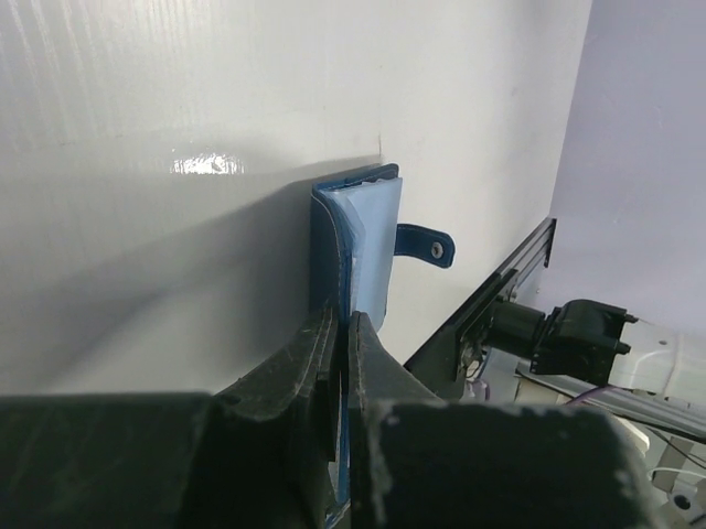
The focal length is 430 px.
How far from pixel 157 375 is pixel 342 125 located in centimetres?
14.4

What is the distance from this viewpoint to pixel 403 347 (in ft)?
1.197

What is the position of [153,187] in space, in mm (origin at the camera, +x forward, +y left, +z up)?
(145, 69, 27)

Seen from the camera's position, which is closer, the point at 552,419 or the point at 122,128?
the point at 552,419

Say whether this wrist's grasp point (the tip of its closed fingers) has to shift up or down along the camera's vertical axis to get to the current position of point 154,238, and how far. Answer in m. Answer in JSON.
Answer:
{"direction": "up", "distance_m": 0.026}

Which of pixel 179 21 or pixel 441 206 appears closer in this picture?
pixel 179 21

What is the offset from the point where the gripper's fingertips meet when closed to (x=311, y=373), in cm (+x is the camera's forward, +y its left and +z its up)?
(-6.0, 0.5, -0.6)

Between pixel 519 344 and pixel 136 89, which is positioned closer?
pixel 136 89

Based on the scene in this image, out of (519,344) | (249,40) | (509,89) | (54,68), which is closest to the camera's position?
(54,68)

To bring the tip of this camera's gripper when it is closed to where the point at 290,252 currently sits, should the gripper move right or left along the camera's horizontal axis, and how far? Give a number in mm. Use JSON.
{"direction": "left", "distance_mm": 28}

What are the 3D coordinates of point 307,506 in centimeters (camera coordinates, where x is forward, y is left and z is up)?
(7.4, 0.9, -4.1)

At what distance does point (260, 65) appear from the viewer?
0.552ft

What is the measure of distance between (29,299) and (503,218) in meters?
0.472

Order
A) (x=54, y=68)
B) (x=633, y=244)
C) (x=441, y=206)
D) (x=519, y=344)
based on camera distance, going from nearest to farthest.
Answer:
(x=54, y=68) → (x=441, y=206) → (x=519, y=344) → (x=633, y=244)

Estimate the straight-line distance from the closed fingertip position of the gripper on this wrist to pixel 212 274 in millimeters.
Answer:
61

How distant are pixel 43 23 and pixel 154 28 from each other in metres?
0.031

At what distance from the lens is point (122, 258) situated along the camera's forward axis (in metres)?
0.143

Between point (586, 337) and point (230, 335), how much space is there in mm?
397

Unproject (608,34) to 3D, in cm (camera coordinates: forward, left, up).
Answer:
(61.9, -36.6, 33.8)

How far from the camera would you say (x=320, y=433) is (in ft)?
0.276

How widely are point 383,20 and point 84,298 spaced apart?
0.192 meters

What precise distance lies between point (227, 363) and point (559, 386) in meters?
0.697

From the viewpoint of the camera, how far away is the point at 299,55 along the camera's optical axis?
18.3cm

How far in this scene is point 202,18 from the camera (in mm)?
144

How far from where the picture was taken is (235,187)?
0.569 feet

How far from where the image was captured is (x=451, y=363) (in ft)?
1.559

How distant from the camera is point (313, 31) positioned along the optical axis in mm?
186
